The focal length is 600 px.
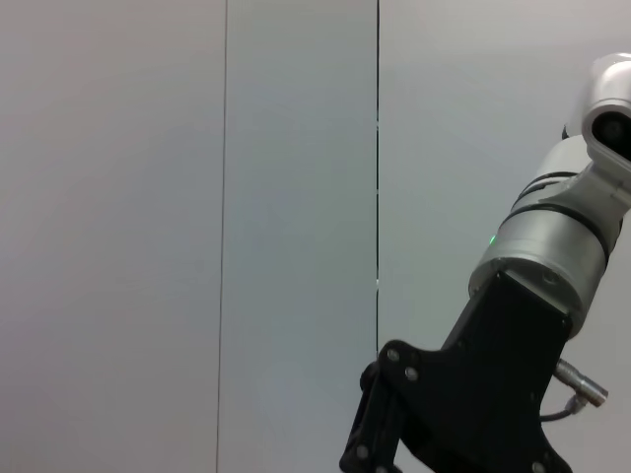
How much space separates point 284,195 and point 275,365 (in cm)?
19.6

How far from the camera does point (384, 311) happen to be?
777 mm

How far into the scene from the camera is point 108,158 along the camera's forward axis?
20.24 inches

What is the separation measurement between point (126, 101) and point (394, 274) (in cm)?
40.8

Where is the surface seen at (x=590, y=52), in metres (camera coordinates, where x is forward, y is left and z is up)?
(0.822, -0.381, 0.253)

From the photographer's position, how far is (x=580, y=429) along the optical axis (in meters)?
0.807

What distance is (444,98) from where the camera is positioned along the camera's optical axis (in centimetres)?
79.2

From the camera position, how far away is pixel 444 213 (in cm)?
79.0

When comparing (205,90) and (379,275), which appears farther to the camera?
(379,275)

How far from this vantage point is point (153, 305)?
52.6 centimetres

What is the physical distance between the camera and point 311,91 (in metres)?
0.749

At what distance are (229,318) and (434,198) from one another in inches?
13.10

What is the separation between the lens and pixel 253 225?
65.1cm

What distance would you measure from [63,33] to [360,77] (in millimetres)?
372

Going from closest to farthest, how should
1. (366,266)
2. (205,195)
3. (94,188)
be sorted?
1. (94,188)
2. (205,195)
3. (366,266)

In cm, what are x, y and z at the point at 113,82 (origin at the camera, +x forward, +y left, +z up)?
(52.0, 16.8, 13.5)

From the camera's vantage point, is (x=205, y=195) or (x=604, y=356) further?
(x=604, y=356)

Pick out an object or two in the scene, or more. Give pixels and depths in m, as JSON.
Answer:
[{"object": "grey panelled wall", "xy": [149, 197], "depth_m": 0.530}]
